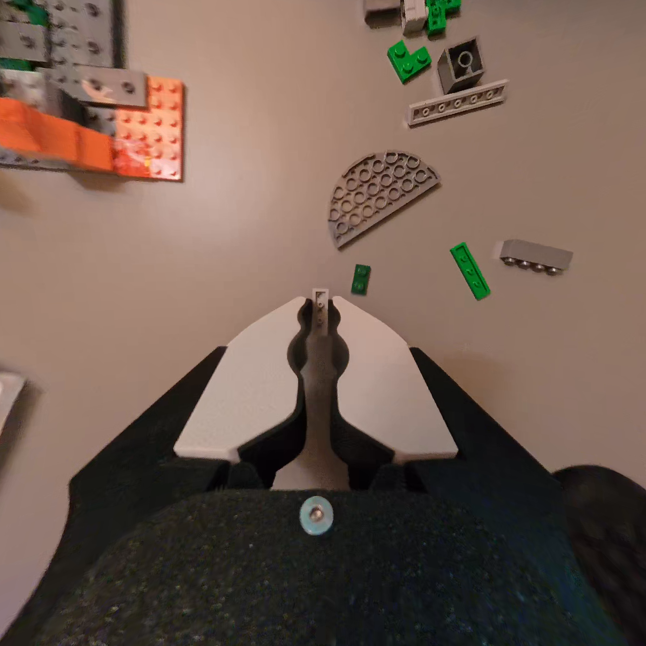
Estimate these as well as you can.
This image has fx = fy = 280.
Need depth of the long green plate at 470,271 from the camera.
A) 3.5 centimetres B) 7.4 centimetres C) 15.5 centimetres
C
I'd like the distance from the camera to point 161,542.
A) 10.6 centimetres B) 16.1 centimetres C) 6.9 centimetres D) 4.6 centimetres
D
Depth to the grey slope brick at 462,66, please.
A) 13.3 centimetres B) 23.3 centimetres C) 40.9 centimetres D) 71.8 centimetres
A
what depth is the small light grey plate at 320,308 at
A) 7.0 centimetres B) 14.7 centimetres
B
